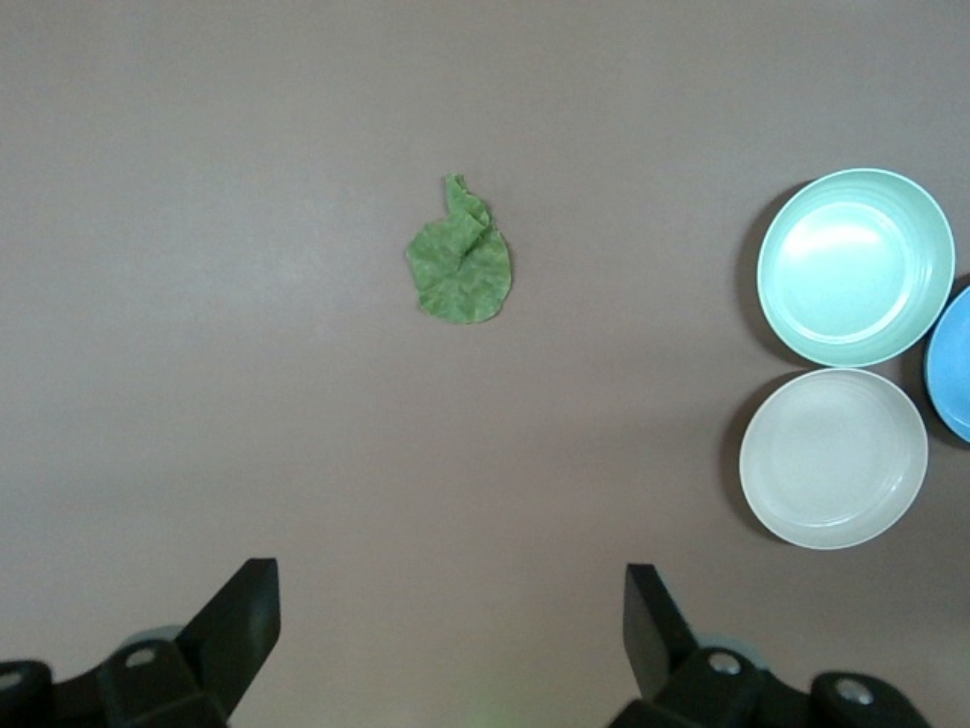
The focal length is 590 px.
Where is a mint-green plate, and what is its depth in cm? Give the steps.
Position in the image: (857, 261)
Endpoints: (856, 169), (856, 366)
Apparent size = 366 - 169 = 197 px
Real size ≈ 19.7 cm
Distance = focal length * real size / apparent size = 590 * 19.7 / 197 = 59.0 cm
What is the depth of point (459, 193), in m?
0.590
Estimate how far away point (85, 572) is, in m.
0.660
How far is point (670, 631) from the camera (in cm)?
11.7
